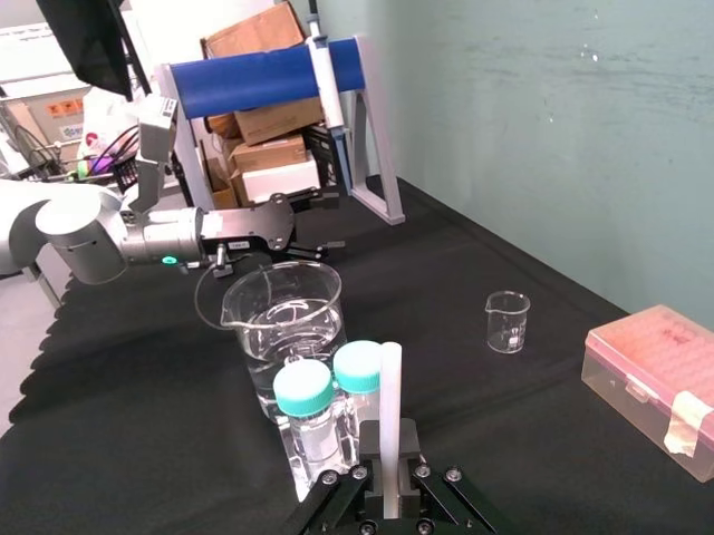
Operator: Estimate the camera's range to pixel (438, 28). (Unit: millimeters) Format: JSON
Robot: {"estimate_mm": 1070}
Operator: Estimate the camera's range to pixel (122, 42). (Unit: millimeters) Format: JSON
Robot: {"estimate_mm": 1101}
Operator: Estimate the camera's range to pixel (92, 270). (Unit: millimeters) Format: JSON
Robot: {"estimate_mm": 448}
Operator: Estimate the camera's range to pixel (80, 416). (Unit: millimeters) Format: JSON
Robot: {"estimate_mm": 418}
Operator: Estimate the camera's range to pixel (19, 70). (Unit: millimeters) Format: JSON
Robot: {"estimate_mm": 2361}
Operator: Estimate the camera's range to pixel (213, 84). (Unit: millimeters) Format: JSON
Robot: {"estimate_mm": 566}
